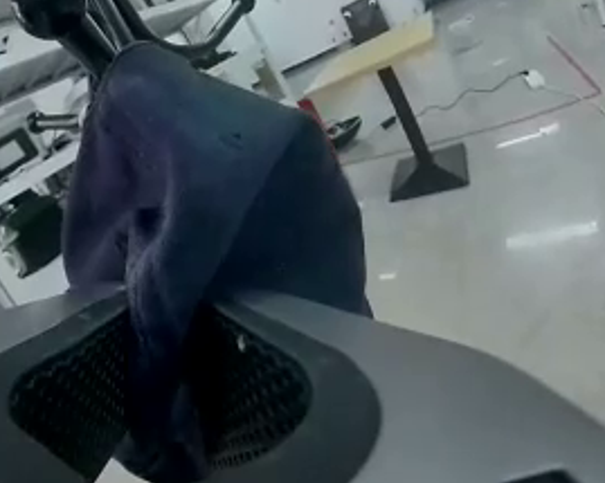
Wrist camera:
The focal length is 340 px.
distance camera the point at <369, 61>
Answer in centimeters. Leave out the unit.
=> 150.3
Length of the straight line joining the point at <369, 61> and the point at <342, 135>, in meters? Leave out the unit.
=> 1.171
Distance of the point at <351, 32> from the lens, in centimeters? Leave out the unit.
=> 444.7
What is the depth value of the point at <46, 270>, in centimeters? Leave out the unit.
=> 107.2
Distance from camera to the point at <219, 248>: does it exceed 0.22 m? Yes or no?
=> no
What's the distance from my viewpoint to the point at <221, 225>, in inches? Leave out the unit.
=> 3.7
